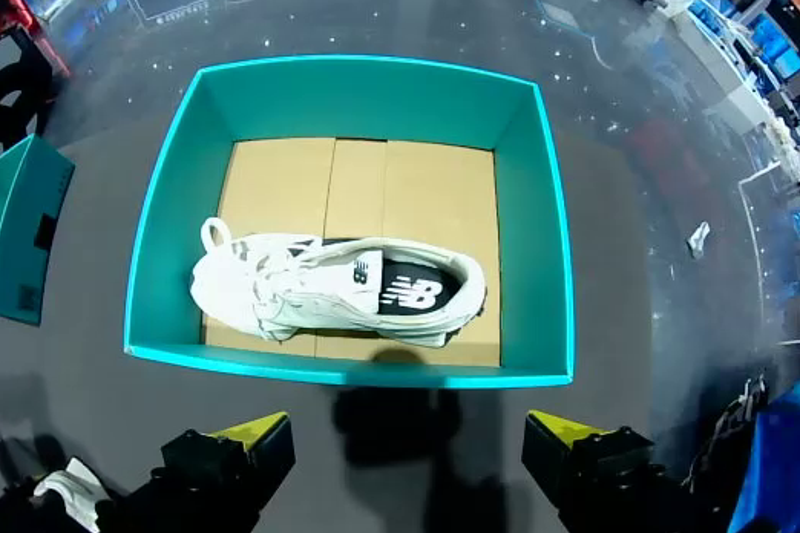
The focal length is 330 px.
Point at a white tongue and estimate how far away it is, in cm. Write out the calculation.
Location: (356, 279)
Opposite edges: (308, 281), (380, 281)
Size in the image = 380 − 308 = 72 px
True size ≈ 5.9 cm
Depth = focal length × true size ÷ size in the image = 330 × 5.9 ÷ 72 = 27.0 cm
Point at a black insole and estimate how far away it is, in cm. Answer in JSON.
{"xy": [413, 290], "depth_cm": 30.7}
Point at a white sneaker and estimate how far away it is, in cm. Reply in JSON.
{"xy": [270, 285], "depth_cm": 25.9}
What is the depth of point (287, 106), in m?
0.308
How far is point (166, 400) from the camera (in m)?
0.309
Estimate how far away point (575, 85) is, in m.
0.460
